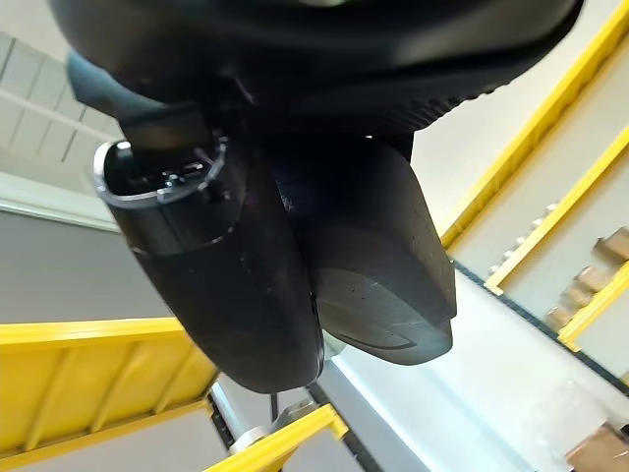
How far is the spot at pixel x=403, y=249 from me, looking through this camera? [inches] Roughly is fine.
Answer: Around 4 inches.
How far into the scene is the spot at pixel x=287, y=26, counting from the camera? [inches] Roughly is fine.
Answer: Around 2 inches.
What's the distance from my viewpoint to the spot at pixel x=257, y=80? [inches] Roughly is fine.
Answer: Around 2 inches.
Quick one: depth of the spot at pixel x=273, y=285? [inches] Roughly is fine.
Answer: Around 3 inches.
